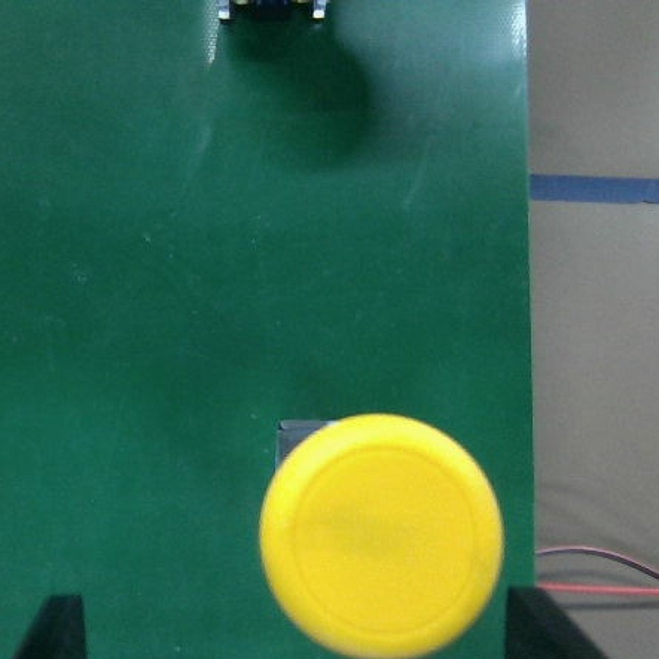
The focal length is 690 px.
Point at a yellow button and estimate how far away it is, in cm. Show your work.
Position in the image: (383, 539)
Edges: (261, 538), (502, 538)
Size in pixels = 502 - 261 = 241 px
True size ~ 4.9 cm
Distance = focal length * true size / size in pixels = 690 * 4.9 / 241 = 14.0 cm
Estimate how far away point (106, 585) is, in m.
0.17
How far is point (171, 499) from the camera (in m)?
0.18
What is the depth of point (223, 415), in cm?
17.9
